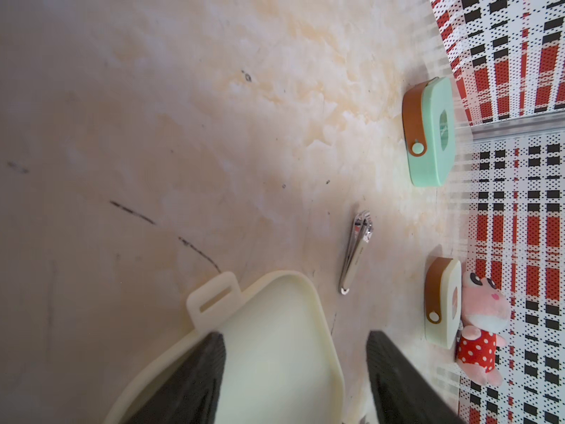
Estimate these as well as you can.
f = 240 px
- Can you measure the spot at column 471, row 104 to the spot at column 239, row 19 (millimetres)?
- Somewhere around 692 mm.
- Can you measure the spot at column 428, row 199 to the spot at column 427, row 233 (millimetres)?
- Somewhere around 45 mm.
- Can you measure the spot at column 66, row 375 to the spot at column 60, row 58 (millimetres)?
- Somewhere around 82 mm.
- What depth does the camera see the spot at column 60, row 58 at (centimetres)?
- It's roughly 6.7 cm from the lens.
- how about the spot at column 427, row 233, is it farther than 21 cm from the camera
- yep
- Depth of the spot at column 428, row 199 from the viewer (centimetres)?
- The depth is 32.2 cm.
